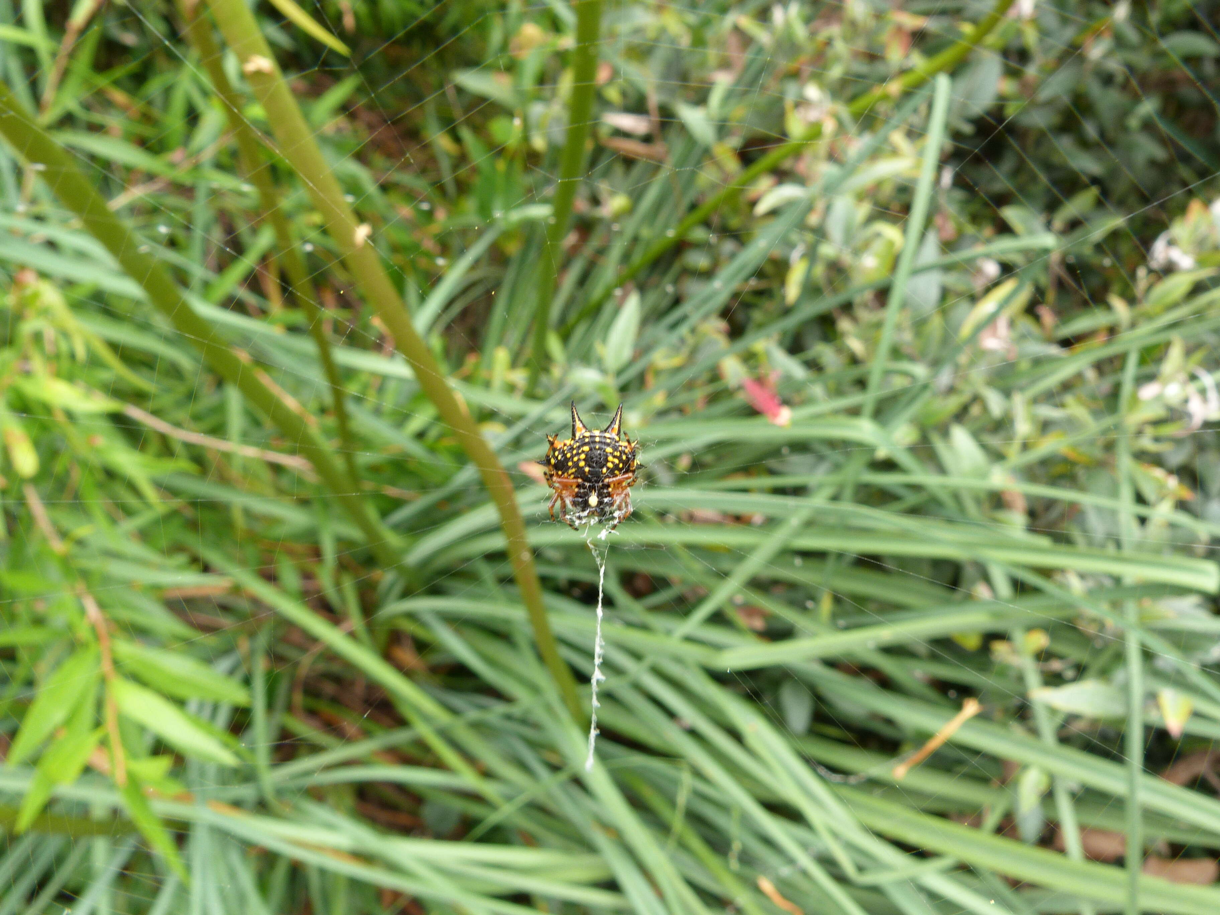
[request] How far away does the spiny black and yellow spider at [591, 472] sit from the point where this was shot? Tell me briefly.
[reply] Somewhere near 8.5 centimeters.
[request] Ignore everything else; how wide is the spiny black and yellow spider at [591, 472]? Tell me briefly.
[reply] Something like 0.9 centimeters.
